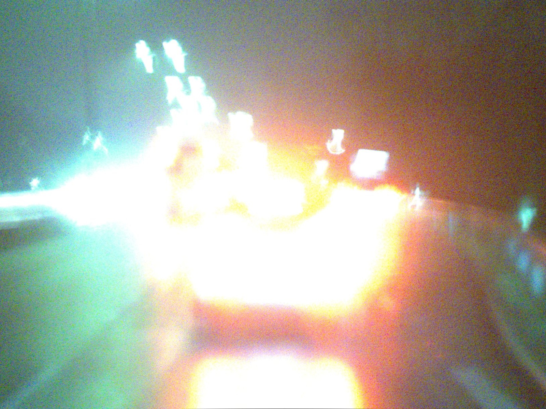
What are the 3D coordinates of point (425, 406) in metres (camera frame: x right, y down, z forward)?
(1.06, 1.40, 8.15)

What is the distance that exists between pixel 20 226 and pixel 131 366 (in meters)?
21.5

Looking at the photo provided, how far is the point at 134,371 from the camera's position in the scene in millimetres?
9440

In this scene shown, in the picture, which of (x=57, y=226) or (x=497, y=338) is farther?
(x=57, y=226)

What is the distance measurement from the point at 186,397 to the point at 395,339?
3.75 metres

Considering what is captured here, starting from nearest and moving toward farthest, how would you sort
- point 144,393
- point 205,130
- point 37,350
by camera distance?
point 144,393 → point 37,350 → point 205,130

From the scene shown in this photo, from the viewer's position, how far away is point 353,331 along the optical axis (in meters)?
11.7

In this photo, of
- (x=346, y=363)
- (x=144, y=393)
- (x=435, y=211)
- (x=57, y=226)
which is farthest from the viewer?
(x=435, y=211)

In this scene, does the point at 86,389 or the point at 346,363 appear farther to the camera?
the point at 346,363

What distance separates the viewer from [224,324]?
11.5m

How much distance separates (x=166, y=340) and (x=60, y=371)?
192 centimetres

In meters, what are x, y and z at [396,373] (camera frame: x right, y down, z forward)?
(1.00, 1.37, 9.51)

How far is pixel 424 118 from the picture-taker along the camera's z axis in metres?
53.1

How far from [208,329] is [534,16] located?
19867 mm

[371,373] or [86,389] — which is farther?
[371,373]

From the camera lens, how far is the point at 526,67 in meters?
29.7

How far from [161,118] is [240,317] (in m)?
66.0

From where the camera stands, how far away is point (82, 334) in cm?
1207

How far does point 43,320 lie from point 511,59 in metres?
18.3

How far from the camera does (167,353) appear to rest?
10708 millimetres

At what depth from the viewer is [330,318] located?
11.4 metres

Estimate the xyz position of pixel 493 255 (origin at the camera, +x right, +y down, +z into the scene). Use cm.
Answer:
(459, 105, 2435)

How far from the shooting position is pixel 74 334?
38.8 ft
